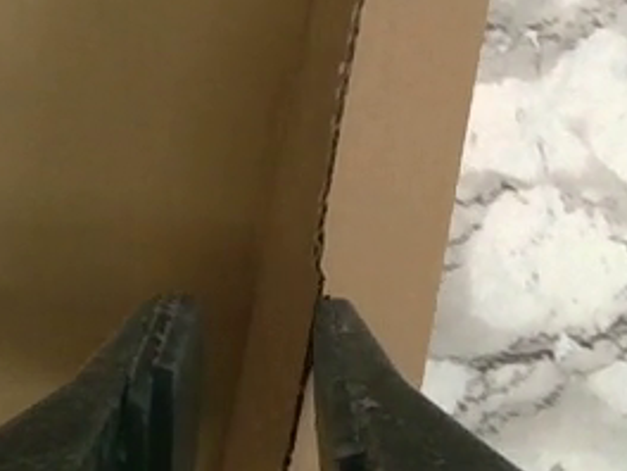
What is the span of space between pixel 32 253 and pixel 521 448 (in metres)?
0.154

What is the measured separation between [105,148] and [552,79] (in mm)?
139

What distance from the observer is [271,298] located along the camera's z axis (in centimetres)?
24.6

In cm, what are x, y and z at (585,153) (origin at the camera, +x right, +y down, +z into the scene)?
(8.2, -2.5, 31.2)

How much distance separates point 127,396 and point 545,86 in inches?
8.88

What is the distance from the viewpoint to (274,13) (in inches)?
10.13

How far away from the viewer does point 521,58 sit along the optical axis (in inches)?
11.75

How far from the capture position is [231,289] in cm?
25.3

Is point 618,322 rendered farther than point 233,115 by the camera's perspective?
Yes

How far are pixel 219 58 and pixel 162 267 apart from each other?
0.053m

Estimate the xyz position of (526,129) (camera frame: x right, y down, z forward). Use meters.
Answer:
(0.061, -0.031, 0.300)

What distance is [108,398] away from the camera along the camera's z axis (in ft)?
0.337

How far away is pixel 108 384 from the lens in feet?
0.353

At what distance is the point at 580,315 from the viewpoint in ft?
1.027

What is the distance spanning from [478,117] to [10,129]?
13.2 centimetres

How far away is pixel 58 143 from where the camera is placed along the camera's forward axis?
23.1 cm

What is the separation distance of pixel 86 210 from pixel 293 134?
0.181 ft

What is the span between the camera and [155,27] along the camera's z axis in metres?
0.241

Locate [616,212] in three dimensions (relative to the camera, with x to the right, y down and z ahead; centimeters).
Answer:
(9.3, -0.7, 31.9)
